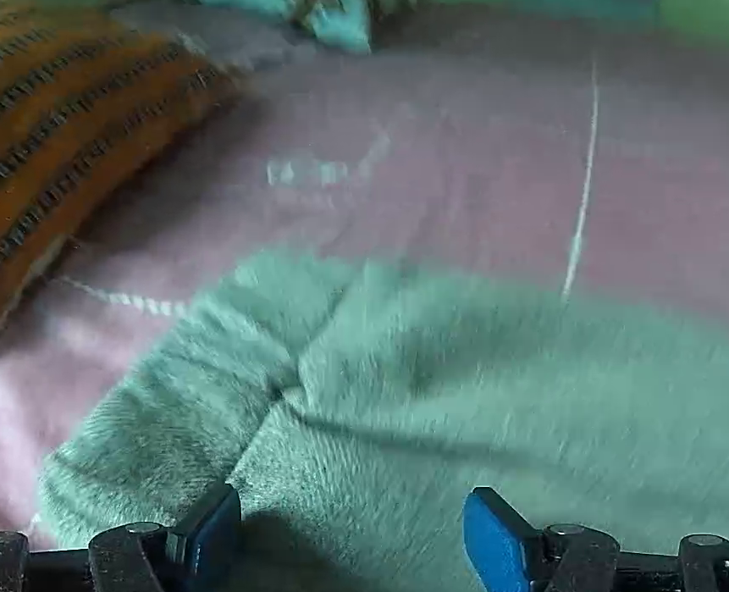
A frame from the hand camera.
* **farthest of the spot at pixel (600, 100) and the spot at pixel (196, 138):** The spot at pixel (600, 100).
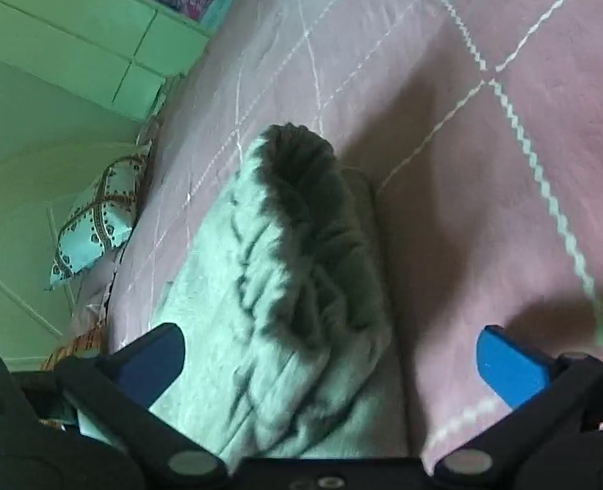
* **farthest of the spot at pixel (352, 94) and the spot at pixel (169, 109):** The spot at pixel (169, 109).
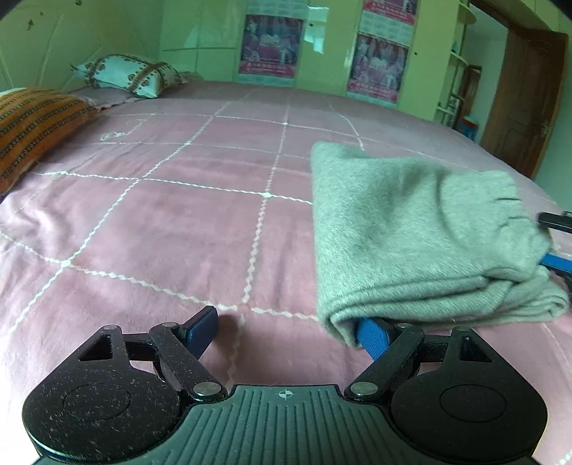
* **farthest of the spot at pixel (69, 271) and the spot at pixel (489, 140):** The spot at pixel (489, 140).
